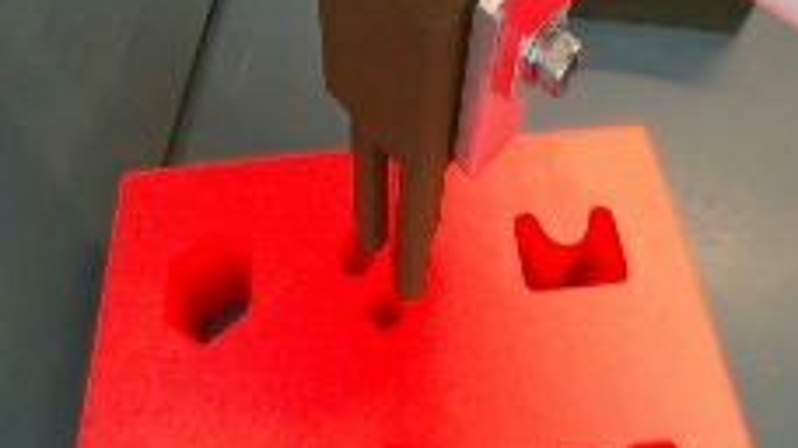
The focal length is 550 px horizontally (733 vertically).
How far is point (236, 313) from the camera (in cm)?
25.0
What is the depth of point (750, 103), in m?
0.313
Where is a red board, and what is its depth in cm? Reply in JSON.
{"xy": [572, 421], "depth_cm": 18.9}
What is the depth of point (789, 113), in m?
0.310
